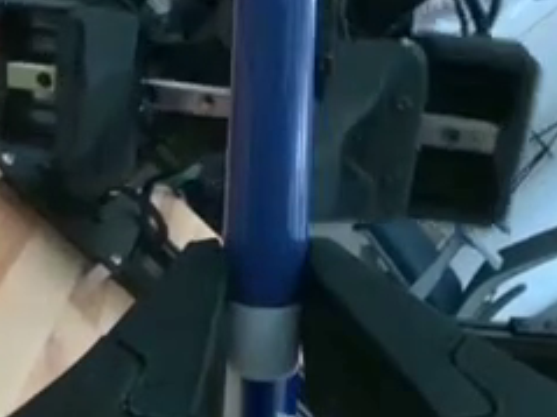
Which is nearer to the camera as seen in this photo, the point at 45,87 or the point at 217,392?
the point at 217,392

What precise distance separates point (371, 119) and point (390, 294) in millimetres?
149

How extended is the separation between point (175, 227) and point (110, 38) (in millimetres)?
468

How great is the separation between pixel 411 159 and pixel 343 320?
0.163m

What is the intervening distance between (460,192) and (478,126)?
23mm

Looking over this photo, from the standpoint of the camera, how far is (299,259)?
0.321 feet

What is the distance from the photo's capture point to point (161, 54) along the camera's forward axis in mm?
260

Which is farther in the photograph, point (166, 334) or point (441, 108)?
point (441, 108)

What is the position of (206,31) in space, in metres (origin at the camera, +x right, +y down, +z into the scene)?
(-0.026, -0.062, 0.261)

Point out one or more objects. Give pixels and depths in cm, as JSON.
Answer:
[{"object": "blue marker", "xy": [266, 164], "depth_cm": 9.4}]

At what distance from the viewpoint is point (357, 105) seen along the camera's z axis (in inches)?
8.65

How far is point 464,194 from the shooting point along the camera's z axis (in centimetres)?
25.9

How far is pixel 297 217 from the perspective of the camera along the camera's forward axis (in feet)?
0.317

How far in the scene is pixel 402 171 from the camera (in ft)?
0.796

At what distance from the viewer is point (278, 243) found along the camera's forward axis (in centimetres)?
9.6

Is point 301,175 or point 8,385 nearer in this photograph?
point 301,175

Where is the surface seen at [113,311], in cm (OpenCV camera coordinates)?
(-12.1, 7.4, 54.6)

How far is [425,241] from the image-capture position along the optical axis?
2.642 m
